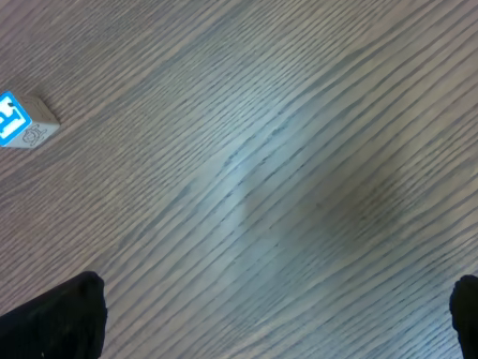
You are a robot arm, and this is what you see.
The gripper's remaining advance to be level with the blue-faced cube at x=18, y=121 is 16.6 cm.
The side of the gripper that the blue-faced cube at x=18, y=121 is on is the left.
